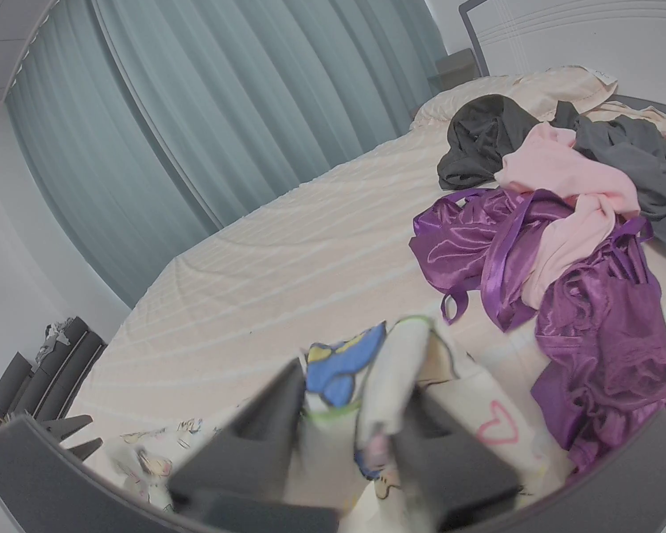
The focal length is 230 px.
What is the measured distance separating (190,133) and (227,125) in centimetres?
24.4

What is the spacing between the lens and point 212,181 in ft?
4.072

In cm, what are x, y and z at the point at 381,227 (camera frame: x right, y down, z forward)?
(8.8, -6.9, 40.4)

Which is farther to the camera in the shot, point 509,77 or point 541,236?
point 509,77

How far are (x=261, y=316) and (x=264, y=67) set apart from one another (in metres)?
1.243

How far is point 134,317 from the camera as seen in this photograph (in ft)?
2.534

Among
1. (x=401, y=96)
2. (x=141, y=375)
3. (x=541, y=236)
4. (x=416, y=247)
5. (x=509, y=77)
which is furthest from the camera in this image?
(x=401, y=96)

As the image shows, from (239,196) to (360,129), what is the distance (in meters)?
0.825

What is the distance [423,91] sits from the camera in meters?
1.075

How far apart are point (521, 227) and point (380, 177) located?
18.57 inches

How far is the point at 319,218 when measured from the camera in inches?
22.75

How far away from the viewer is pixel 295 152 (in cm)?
117.3

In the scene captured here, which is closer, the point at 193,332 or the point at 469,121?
the point at 469,121

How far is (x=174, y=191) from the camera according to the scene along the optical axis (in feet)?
4.098

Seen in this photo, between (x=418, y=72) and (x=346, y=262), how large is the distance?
1364 mm

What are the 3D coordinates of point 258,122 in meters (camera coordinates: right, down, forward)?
(-0.412, -0.775, 1.065)

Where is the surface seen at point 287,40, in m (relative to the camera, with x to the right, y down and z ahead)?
(-0.240, -1.133, 0.818)

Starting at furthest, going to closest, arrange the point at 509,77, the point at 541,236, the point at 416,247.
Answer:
the point at 509,77
the point at 416,247
the point at 541,236

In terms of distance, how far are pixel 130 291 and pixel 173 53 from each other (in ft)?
6.628

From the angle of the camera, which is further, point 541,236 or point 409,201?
point 409,201

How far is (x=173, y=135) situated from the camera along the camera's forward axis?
105.5 cm

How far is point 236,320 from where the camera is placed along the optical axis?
1.324ft

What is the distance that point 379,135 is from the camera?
1.148 m
